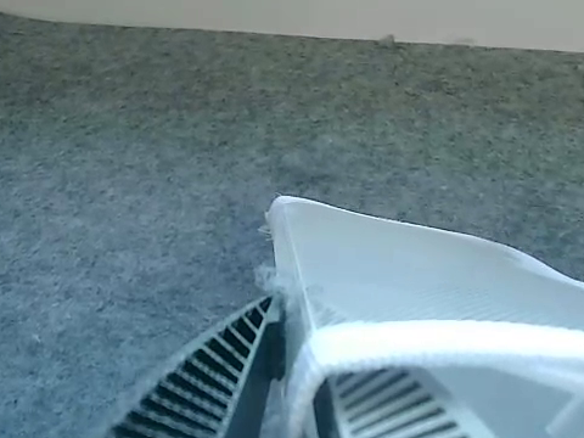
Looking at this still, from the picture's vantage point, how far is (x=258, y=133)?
39.4 centimetres

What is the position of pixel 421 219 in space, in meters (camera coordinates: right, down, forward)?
(0.078, 0.000, 0.328)

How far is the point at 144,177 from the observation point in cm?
36.4

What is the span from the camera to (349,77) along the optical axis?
0.441m

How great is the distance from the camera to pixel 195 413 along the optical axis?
0.094 m

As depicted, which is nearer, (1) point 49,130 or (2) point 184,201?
(2) point 184,201

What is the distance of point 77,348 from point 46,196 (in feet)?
0.400

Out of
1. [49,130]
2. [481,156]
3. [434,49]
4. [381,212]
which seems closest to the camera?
[381,212]

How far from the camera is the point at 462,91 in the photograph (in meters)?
0.421

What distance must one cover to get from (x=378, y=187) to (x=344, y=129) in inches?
2.55

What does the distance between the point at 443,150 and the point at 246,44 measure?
20.9 centimetres

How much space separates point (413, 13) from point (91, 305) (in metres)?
0.343

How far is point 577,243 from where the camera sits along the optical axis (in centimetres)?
31.0

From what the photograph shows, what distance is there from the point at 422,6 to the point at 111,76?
0.859 ft

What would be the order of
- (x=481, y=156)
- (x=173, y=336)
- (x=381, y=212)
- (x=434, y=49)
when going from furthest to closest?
(x=434, y=49)
(x=481, y=156)
(x=381, y=212)
(x=173, y=336)

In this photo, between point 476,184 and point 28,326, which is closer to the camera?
point 28,326

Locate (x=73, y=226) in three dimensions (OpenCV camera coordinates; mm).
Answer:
(-132, 5, 334)

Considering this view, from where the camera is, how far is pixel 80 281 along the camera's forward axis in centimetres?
30.5

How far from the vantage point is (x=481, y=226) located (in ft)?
1.056

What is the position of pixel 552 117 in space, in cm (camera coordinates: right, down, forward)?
(18.7, -7.3, 39.4)

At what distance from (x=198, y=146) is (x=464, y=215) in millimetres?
184

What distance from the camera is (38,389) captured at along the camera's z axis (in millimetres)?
261

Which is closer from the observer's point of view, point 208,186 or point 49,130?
point 208,186
